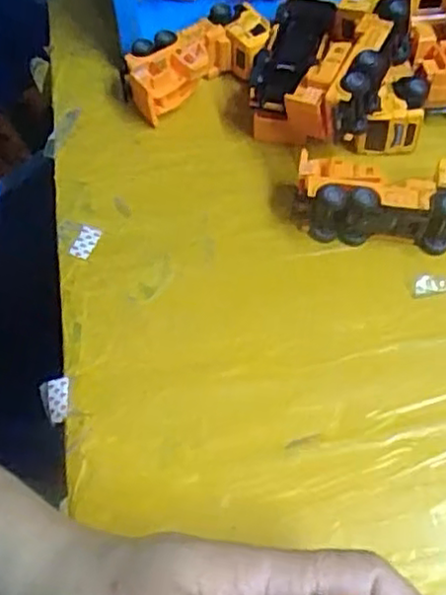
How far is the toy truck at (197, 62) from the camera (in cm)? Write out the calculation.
Edges: (130, 99), (269, 23)
Real span ≈ 10.6 cm
Apparent span = sqrt((269 - 130)^2 + (99 - 23)^2) = 158 px
Focal length ≈ 670 px
Distance = focal length * real span / apparent span = 670 * 10.6 / 158 = 44.9 cm
